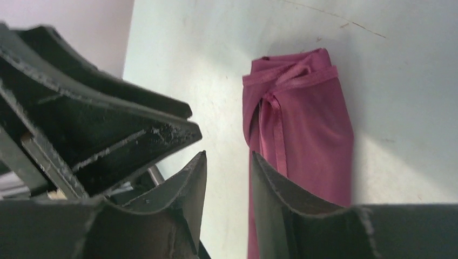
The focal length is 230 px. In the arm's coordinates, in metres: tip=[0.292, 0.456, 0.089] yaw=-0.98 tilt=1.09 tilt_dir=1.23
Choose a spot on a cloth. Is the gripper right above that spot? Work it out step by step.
Cloth: at (298, 131)
Where the gripper would land: (285, 145)
Error right in the image ~ 0.010 m
Error up in the image ~ 0.011 m
Image right, in the arm's axes = (cos(yaw), sin(yaw)) = (cos(-0.98), sin(-0.98)) = (0.557, -0.830)
Image up, in the arm's axes = (-sin(yaw), cos(yaw)) = (0.830, 0.557)
Move = error right * image right + error up * image up = 0.010 * (0.557, -0.830) + 0.011 * (0.830, 0.557) = (0.015, -0.002) m
Target = tip + move = (0.292, 0.456) + (0.015, -0.002) = (0.307, 0.454) m
Length of the move = sqrt(0.015**2 + (-0.002)**2) = 0.015 m
Lined up (within 0.02 m)? 0.015 < 0.02, so yes
